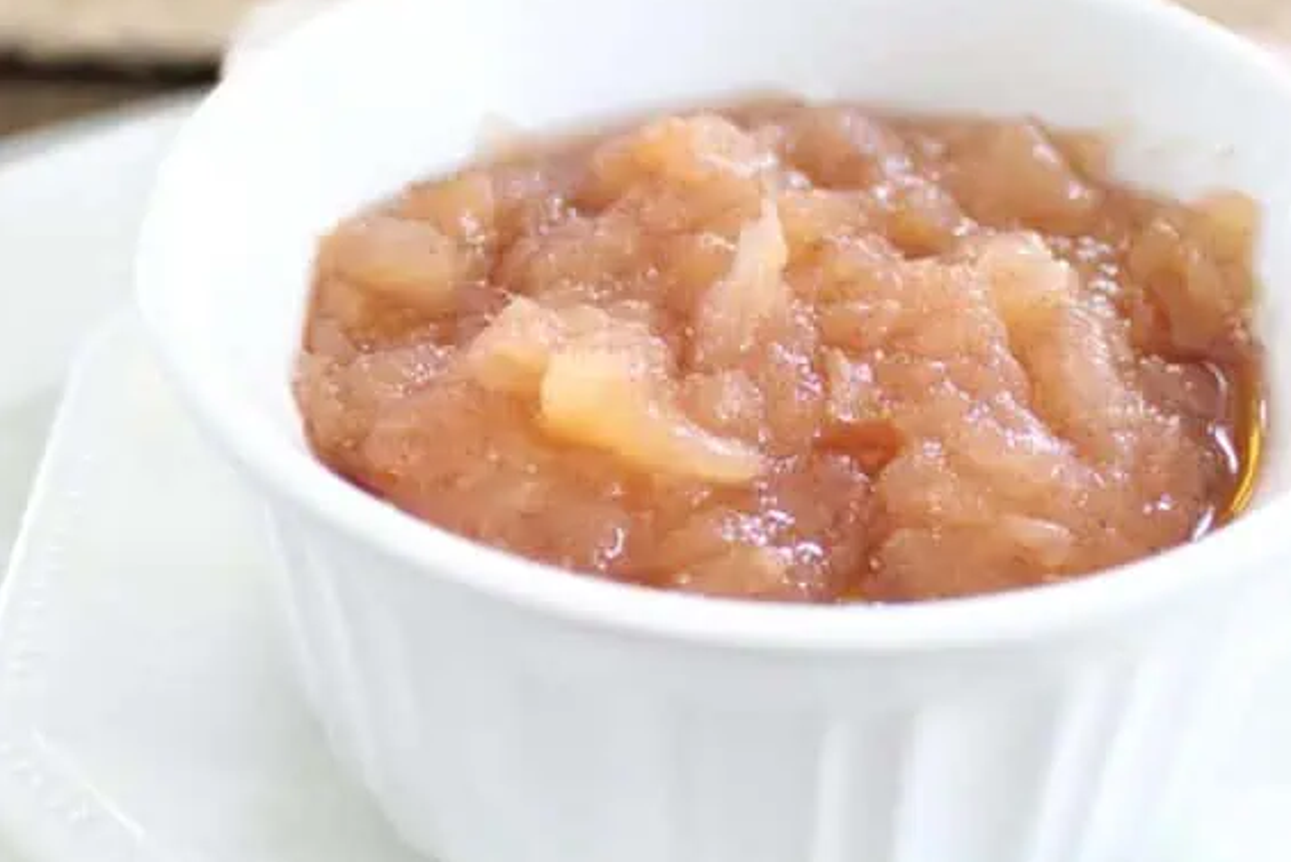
**Figure out the length of the chunky applesauce.**
7.8 centimeters

